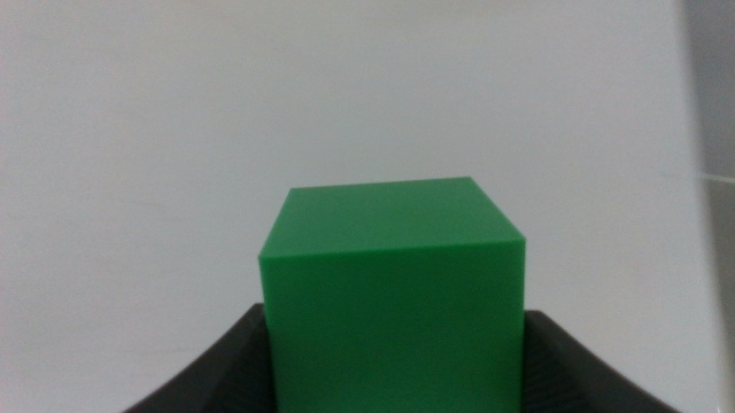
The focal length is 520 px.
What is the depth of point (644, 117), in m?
0.252
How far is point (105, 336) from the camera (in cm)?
27.4
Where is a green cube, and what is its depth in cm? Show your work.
Position in the image: (392, 257)
Endpoints: (264, 295), (523, 295)
Size in the image = 523 − 264 = 259 px
Physical size ≈ 5.2 cm
Distance from the camera = focal length × physical size / size in the image = 520 × 5.2 / 259 = 10.4 cm
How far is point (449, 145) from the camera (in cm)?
25.5
